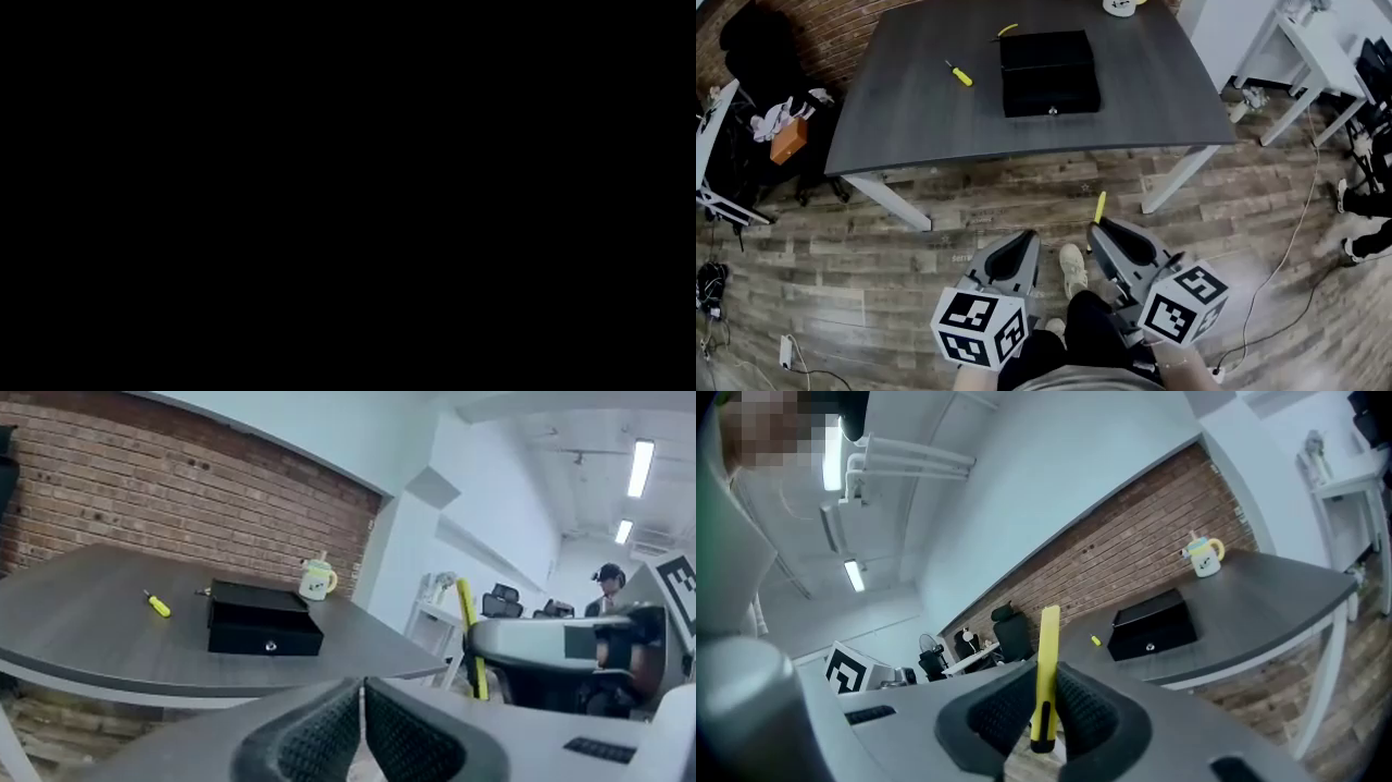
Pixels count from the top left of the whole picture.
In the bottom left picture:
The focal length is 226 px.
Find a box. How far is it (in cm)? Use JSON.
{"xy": [262, 620], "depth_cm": 52.1}
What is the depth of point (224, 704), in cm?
30.9
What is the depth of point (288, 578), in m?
1.281
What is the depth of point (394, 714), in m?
0.082
